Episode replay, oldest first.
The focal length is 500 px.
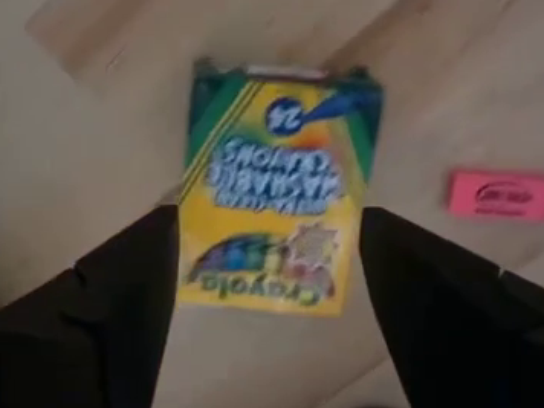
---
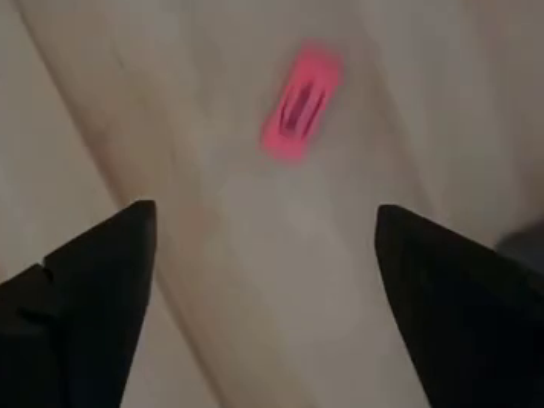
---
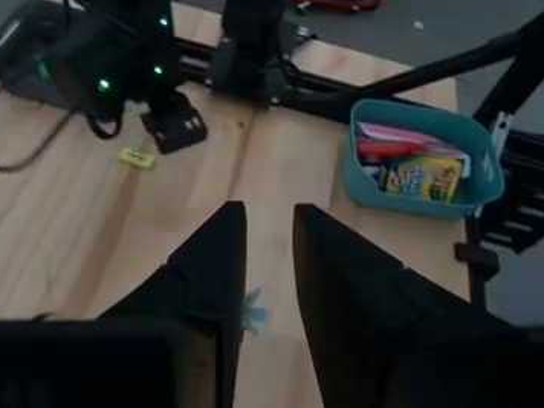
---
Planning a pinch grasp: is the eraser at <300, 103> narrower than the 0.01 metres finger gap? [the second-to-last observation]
No

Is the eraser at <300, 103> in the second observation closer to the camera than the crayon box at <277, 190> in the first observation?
No

